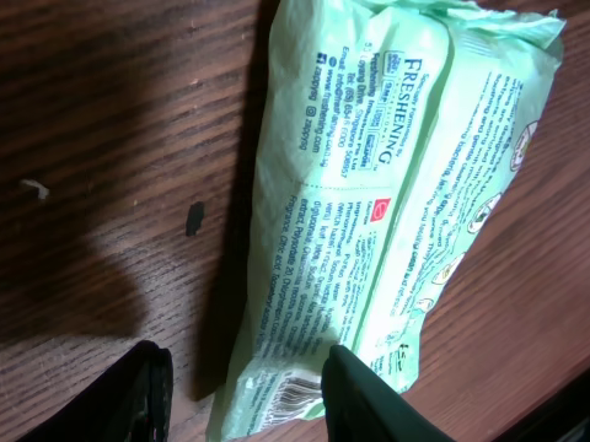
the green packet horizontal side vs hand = right
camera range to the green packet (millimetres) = 74
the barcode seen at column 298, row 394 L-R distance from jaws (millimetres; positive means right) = 15
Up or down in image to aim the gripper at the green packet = up
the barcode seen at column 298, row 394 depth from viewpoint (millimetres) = 104
